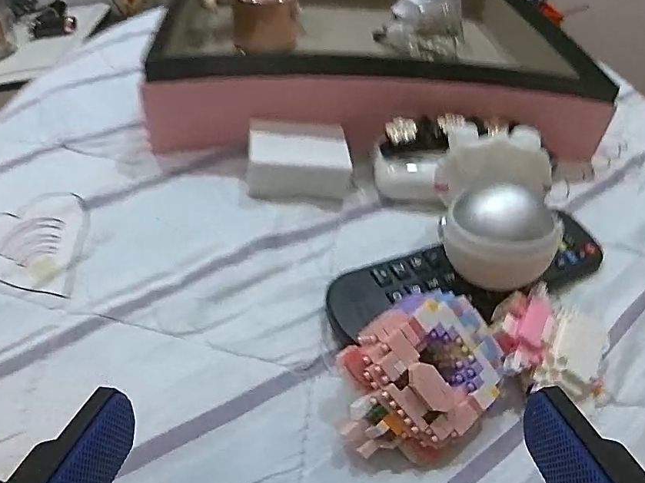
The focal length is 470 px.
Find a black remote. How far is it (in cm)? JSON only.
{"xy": [359, 295], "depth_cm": 18.6}
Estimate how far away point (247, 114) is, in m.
0.236
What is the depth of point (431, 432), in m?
0.144
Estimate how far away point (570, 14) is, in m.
1.184
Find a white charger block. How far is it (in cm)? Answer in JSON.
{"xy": [290, 160], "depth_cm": 22.1}
